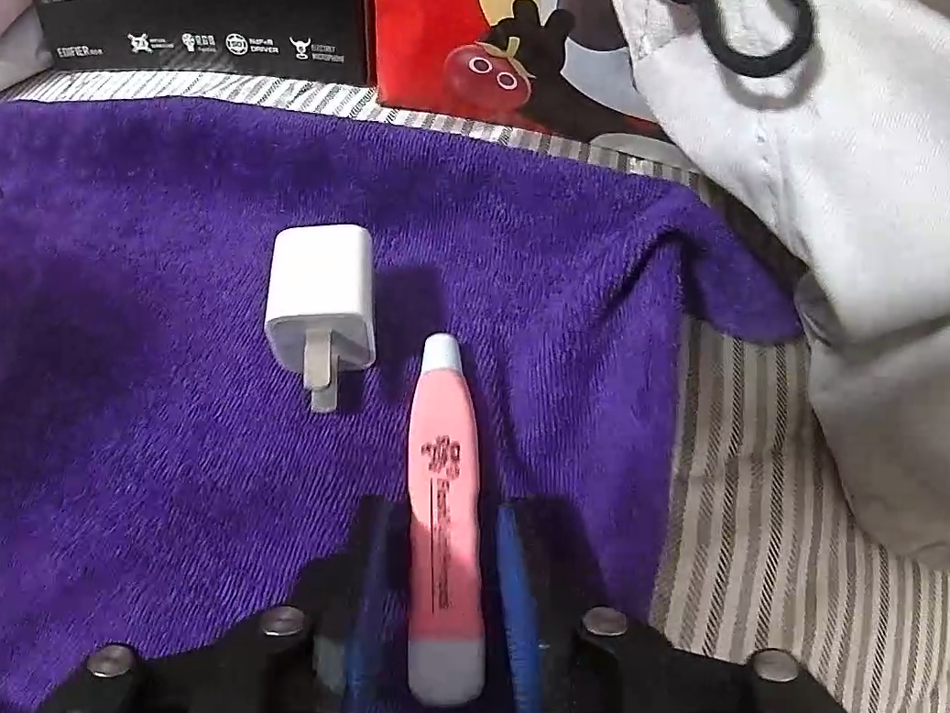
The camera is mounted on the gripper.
- If a hook dragged the white charger horizontally until it lined up with the picture's centre, would it move left or right?
A: left
B: right
- B
- If each half of the frame held a separate inventory, which half's inventory, right or left, would contain the white charger?
A: left
B: right
- A
